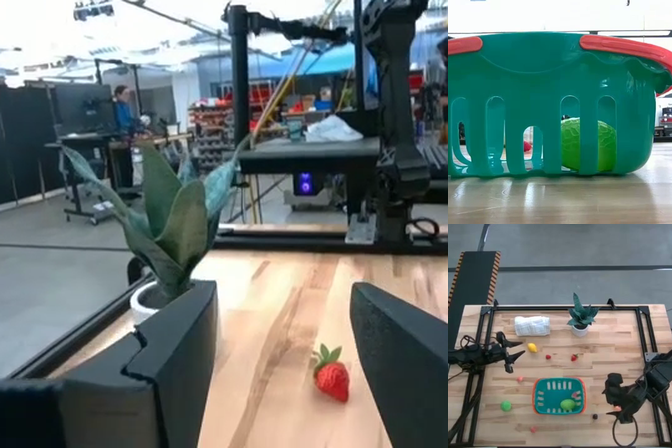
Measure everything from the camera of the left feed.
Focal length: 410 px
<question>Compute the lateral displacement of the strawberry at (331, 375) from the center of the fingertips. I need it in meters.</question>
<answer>Roughly 0.068 m right for the strawberry at (331, 375).</answer>
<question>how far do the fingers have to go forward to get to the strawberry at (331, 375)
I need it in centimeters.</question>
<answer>22.0 cm from the fingertips.</answer>
